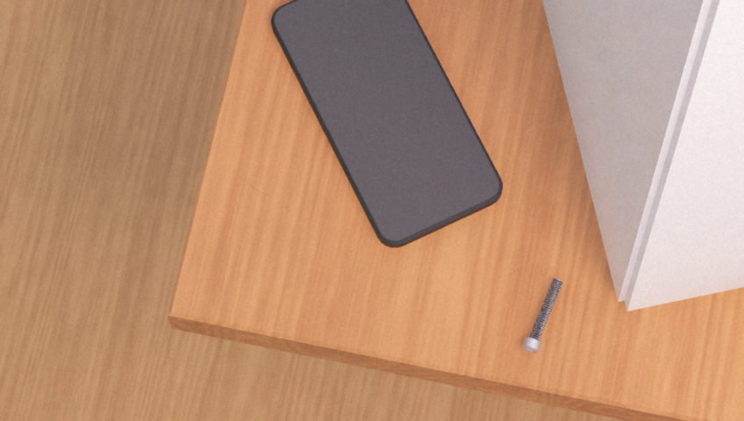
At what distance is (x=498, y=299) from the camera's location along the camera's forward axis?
1.415m

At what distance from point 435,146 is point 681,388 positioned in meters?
0.184

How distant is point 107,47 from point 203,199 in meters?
0.792

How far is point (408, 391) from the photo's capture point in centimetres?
211.2

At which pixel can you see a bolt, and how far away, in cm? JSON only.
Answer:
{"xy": [542, 317], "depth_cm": 140.4}

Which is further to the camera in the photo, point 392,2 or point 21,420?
point 21,420

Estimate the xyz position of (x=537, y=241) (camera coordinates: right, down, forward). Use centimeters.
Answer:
(8.8, 1.7, 142.4)

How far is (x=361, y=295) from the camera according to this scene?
1416 mm

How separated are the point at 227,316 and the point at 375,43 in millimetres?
170

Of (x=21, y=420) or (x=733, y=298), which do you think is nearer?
(x=733, y=298)

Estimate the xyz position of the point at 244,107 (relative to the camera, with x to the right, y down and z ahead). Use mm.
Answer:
(-69, -56, 1450)

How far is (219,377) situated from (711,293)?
769mm

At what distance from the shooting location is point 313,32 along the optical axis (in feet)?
4.770

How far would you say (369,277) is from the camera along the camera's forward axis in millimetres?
1419

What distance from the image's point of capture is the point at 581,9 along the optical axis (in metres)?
1.333

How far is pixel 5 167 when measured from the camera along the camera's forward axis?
7.130 feet

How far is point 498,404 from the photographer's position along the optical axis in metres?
2.108
